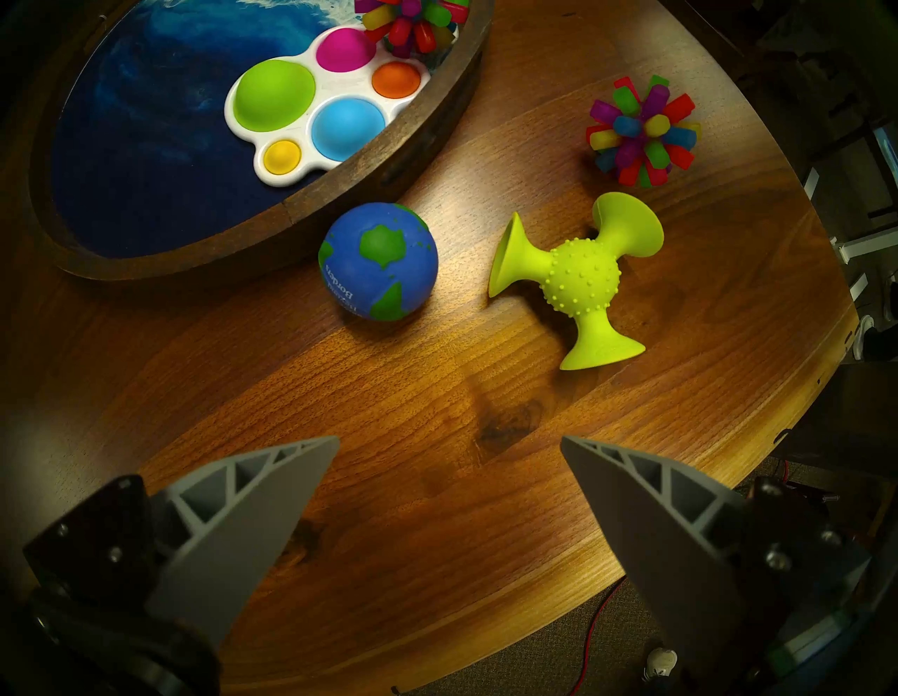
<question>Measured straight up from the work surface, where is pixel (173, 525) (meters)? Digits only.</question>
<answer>0.160</answer>
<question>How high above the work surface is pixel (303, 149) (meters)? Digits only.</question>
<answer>0.021</answer>
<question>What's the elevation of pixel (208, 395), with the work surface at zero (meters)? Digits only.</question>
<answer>0.000</answer>
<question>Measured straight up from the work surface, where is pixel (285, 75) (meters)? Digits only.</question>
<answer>0.033</answer>
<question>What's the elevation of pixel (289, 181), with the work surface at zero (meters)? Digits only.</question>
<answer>0.019</answer>
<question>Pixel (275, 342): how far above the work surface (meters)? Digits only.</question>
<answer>0.000</answer>
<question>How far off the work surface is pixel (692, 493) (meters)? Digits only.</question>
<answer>0.157</answer>
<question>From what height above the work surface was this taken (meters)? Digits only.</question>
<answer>0.223</answer>
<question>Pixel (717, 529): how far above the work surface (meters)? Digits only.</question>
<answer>0.166</answer>
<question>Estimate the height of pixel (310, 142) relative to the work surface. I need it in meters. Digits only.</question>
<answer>0.021</answer>
